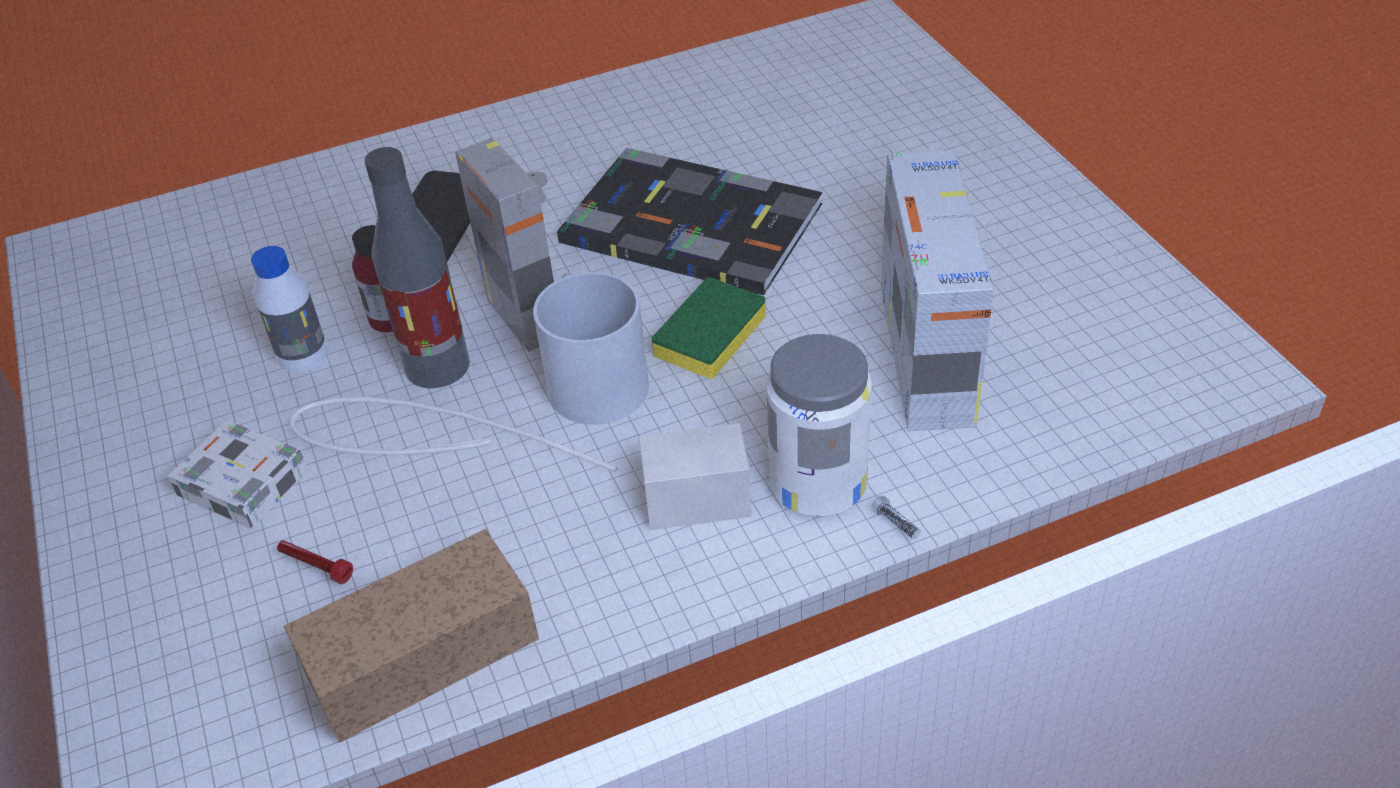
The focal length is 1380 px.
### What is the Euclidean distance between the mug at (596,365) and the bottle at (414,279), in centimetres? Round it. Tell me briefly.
Just about 17 cm.

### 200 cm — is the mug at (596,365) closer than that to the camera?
yep

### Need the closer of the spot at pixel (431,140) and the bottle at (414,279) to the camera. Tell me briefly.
The bottle at (414,279) is closest.

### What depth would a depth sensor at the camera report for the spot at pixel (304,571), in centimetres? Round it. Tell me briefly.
The camera is 110 cm from the spot at pixel (304,571).

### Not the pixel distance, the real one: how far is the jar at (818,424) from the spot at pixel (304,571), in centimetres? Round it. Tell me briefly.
Straight line: 43 cm.

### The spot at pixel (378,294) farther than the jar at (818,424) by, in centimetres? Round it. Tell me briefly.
Approximately 24 cm.

